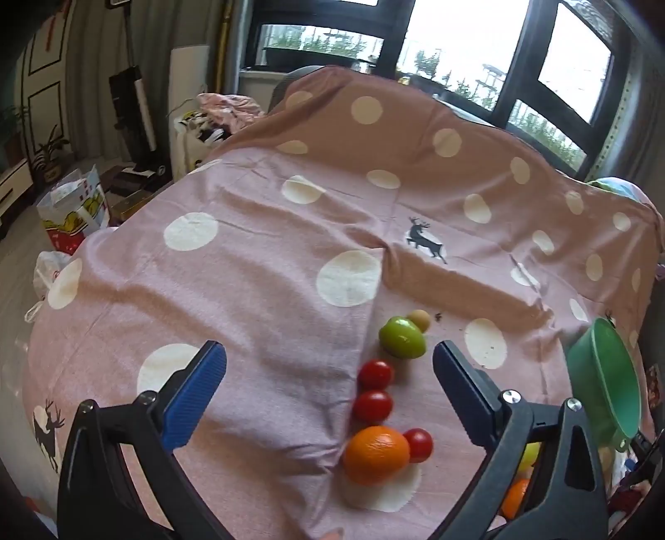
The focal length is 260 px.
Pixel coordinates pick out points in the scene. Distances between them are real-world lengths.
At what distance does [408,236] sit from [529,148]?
37.6cm

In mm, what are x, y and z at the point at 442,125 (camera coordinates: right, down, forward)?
(202, -272, 388)

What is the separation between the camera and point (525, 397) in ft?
0.564

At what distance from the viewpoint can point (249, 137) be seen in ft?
1.314

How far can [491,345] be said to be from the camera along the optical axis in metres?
0.208

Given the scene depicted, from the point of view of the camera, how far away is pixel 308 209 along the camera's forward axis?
0.929 ft

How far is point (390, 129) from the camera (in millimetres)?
409

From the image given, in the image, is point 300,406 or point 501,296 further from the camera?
point 501,296

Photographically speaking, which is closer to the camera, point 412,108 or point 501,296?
point 501,296

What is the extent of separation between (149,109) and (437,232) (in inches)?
47.98

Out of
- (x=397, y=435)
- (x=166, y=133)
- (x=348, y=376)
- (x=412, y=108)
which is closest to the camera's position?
(x=397, y=435)

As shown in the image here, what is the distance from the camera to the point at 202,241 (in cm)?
22.6

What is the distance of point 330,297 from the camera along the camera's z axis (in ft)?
0.658

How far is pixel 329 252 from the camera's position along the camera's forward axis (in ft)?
0.744

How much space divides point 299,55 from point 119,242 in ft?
3.615

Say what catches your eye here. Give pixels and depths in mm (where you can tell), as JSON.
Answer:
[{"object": "green fruit", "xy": [402, 337], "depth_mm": 181}, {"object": "green bowl", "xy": [607, 374]}, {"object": "pink dotted cloth", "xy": [258, 258], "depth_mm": 224}, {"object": "small tan fruit", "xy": [419, 318], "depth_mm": 203}, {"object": "yellow fruit", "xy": [529, 455]}, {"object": "orange fruit", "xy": [514, 496]}]

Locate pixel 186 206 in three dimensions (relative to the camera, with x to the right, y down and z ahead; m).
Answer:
(-0.169, -0.076, 0.253)

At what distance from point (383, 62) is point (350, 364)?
1.124 meters
